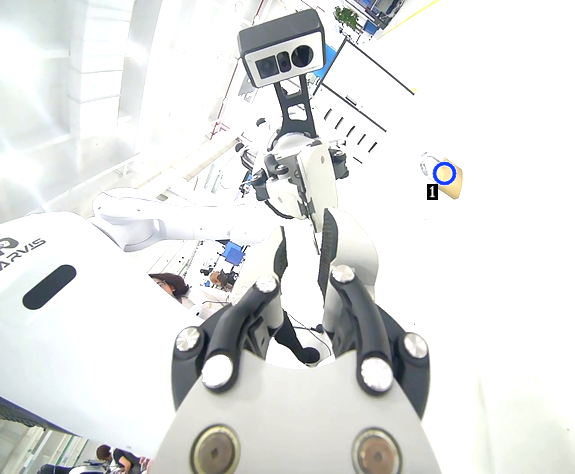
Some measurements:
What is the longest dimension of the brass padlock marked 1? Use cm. The maximum extent of the brass padlock marked 1 is roughly 6.3 cm.
